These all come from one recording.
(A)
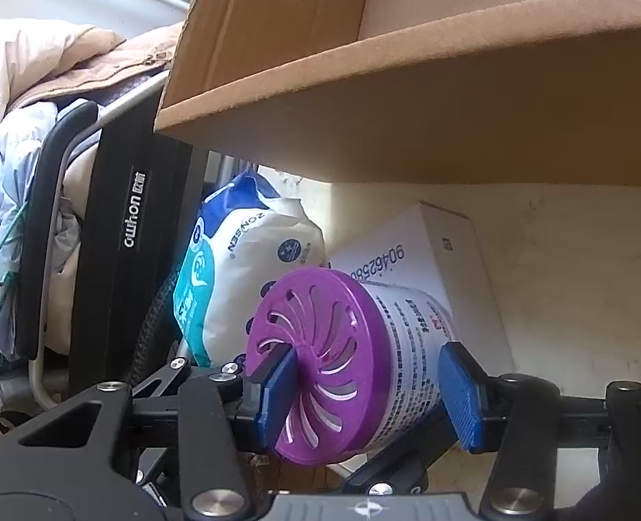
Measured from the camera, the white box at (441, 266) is 193 mm away.
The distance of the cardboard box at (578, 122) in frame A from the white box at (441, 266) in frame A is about 85 mm.
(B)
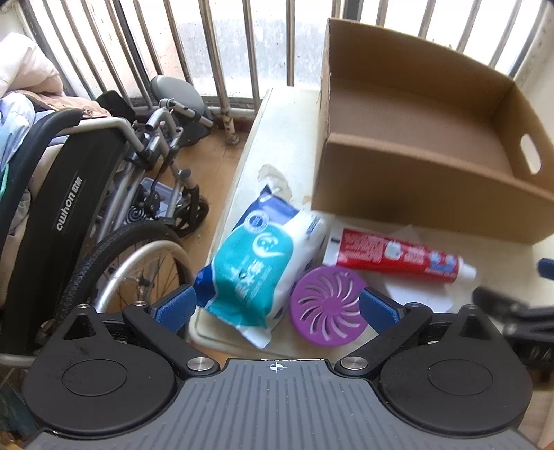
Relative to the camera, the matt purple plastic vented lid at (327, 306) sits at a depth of 189 mm.
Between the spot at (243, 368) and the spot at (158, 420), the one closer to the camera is the spot at (158, 420).
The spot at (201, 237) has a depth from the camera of 821 mm.
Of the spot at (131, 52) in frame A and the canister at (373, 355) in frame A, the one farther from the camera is the spot at (131, 52) in frame A.
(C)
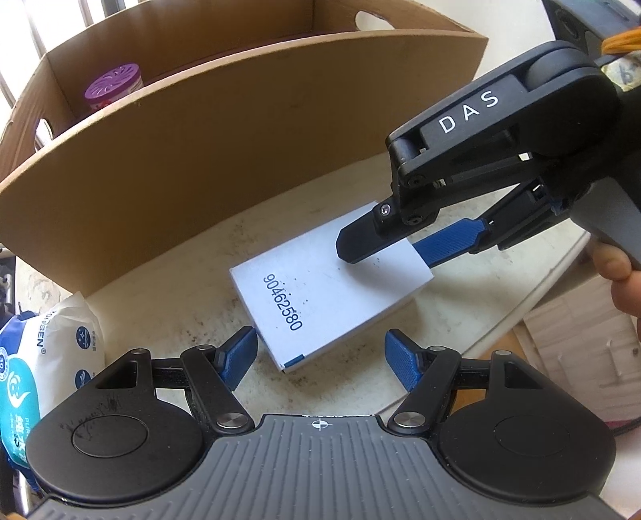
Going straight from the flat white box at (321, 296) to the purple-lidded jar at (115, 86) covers 260 mm.
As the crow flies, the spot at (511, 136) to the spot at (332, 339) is 106 mm.
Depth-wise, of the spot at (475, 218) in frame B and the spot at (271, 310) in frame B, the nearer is the spot at (271, 310) in frame B.
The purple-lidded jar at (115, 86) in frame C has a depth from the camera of 179 mm.
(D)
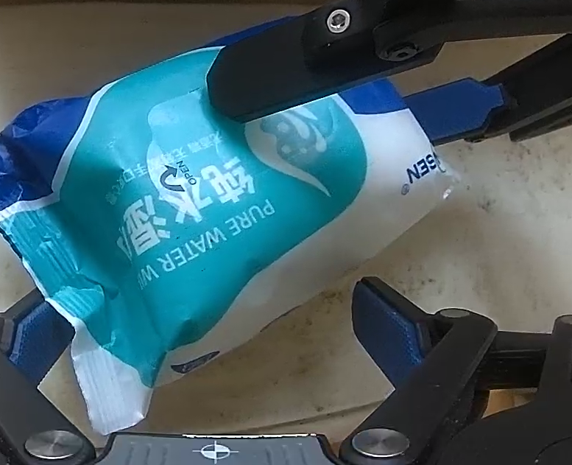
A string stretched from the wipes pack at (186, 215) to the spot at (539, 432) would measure 84 mm.
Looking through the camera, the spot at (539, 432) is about 65 mm away.
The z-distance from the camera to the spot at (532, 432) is 65 mm.
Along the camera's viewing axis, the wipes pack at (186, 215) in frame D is 119 mm out.
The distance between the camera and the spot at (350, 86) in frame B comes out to 371 mm.
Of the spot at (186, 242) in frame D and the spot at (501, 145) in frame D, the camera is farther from the spot at (501, 145) in frame D.
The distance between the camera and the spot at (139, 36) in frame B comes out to 661 mm.
